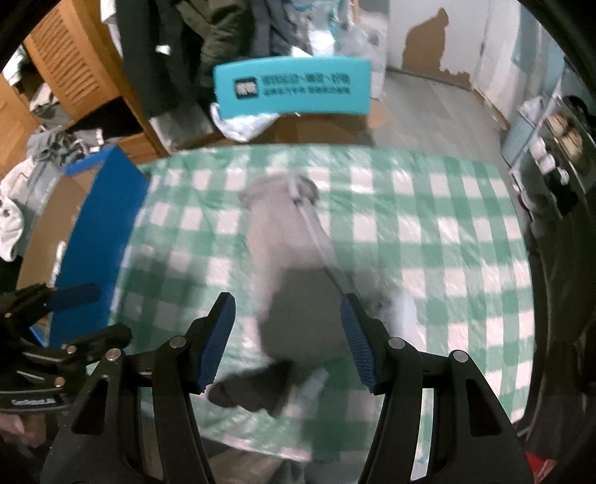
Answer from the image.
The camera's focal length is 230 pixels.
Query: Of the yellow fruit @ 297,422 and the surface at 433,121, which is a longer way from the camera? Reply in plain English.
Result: I don't see a yellow fruit.
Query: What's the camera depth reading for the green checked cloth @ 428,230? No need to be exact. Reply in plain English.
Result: Close to 26cm.
